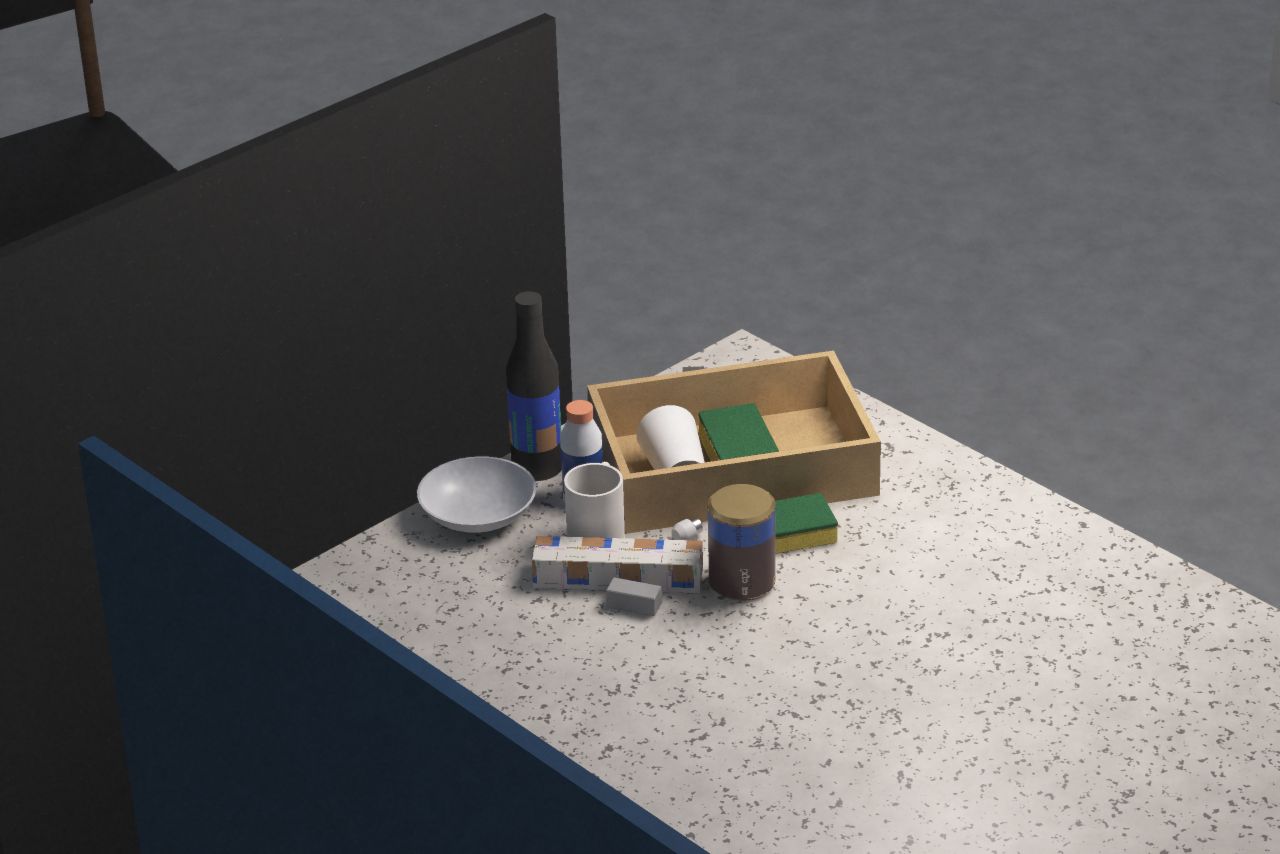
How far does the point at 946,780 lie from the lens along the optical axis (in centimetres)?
308.7

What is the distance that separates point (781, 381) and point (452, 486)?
41.7cm

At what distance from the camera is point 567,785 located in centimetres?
267.8

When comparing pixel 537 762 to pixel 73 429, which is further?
pixel 73 429

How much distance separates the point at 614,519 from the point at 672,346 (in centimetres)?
213.5

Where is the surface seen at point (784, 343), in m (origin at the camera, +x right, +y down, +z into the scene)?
(0.261, -0.151, 5.509)

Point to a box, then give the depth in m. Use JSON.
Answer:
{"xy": [616, 561], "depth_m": 3.346}

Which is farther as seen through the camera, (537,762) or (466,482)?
(466,482)

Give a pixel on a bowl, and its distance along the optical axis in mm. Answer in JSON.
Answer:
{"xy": [476, 493], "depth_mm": 3524}

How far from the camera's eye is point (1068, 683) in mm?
3212

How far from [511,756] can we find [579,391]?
2687mm

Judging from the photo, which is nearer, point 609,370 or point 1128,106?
point 609,370

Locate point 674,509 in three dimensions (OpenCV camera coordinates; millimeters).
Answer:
(39, 94, 3453)

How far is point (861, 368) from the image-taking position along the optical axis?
5.433 meters

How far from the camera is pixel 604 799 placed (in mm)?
2649

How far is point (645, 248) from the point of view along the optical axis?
580.3 centimetres

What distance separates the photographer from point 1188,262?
571.0 centimetres

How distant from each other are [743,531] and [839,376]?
1.178 feet

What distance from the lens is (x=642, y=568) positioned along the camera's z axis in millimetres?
3346
